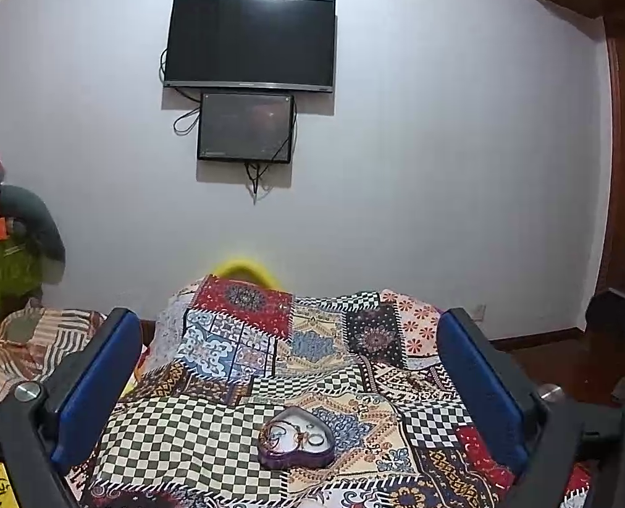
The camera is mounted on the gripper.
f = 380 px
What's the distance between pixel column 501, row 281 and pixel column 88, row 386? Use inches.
82 inches
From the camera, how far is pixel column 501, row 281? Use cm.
187 centimeters
